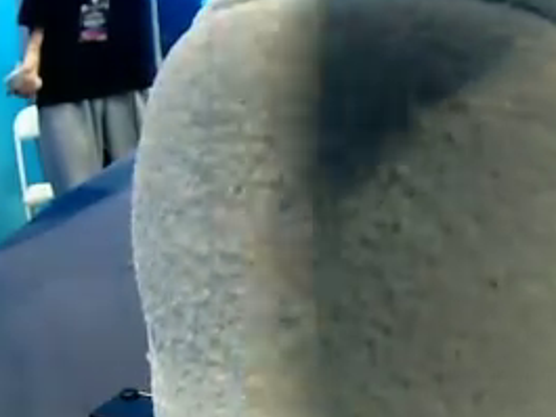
Q: Would you say point (51, 388) or point (139, 187) is farther from the camera?
A: Of point (51, 388) and point (139, 187), the one with the larger depth is point (51, 388).
Q: Would you say point (129, 105) or point (122, 332) is farther from the camera?
A: Of point (129, 105) and point (122, 332), the one with the larger depth is point (129, 105).
Q: Would you say point (261, 137) or point (143, 91) is farther from the camera?
A: Of point (261, 137) and point (143, 91), the one with the larger depth is point (143, 91).
Q: Looking at this photo, what's the depth of point (479, 346)?
A: The distance from the camera to point (479, 346) comes out to 40 mm.
